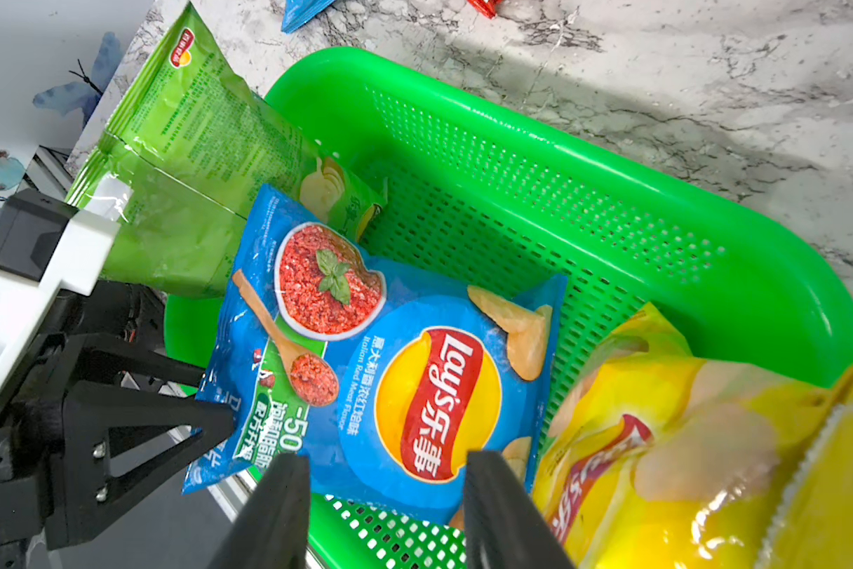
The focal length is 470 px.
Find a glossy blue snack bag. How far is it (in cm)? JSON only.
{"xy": [400, 371], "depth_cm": 24.5}
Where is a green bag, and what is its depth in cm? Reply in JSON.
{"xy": [195, 143], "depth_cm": 27.6}
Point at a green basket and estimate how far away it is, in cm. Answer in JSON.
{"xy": [513, 205], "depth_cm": 35.5}
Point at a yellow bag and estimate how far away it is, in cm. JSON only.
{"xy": [709, 491], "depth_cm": 12.8}
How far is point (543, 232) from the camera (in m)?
0.35
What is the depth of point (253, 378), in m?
0.24
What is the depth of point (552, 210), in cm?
32.5
